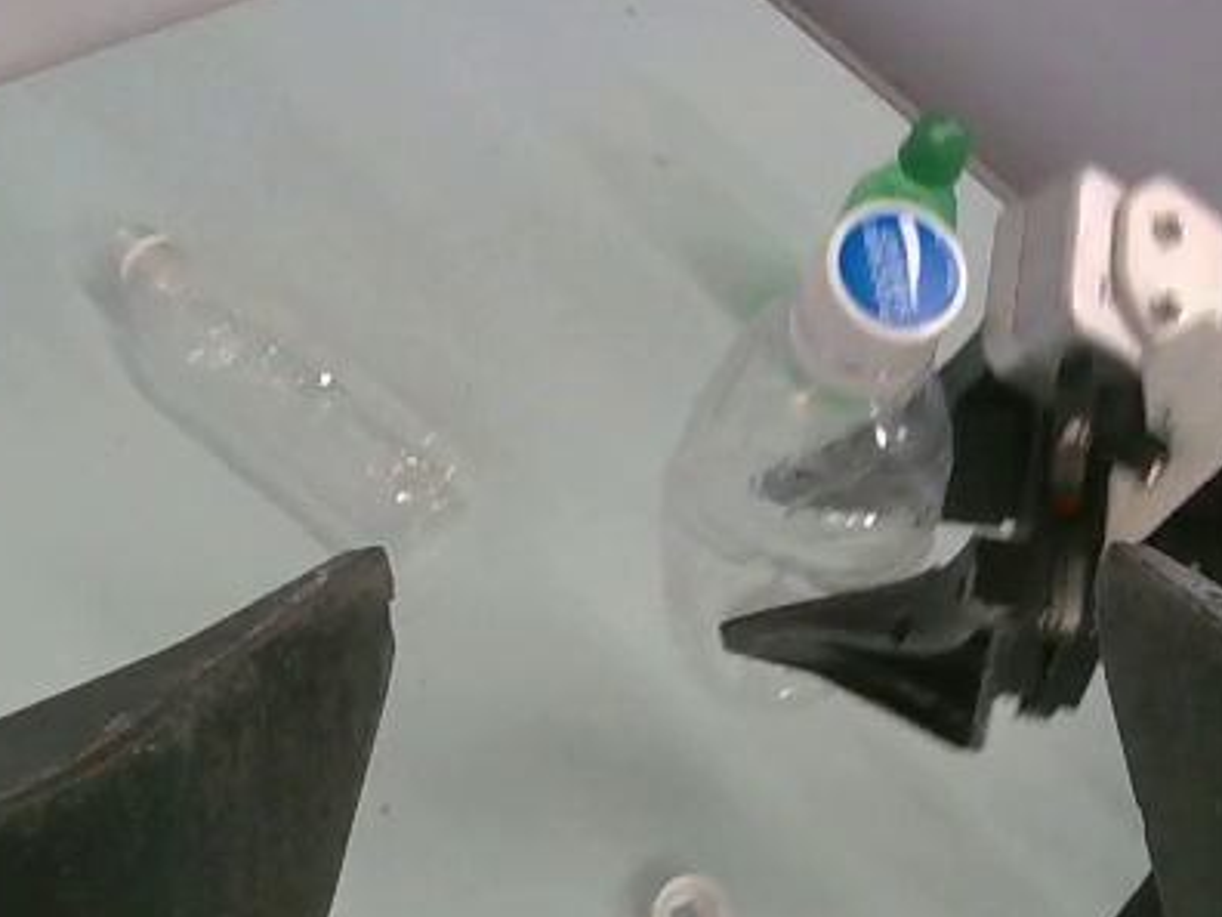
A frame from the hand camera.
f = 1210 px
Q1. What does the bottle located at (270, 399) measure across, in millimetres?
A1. about 75 millimetres

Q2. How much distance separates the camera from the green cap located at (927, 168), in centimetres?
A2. about 56.7 centimetres

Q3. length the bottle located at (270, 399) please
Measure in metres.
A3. about 0.204 metres

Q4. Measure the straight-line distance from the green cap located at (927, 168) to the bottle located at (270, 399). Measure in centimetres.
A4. about 33.4 centimetres

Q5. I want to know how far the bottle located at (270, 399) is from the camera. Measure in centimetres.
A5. about 58.2 centimetres

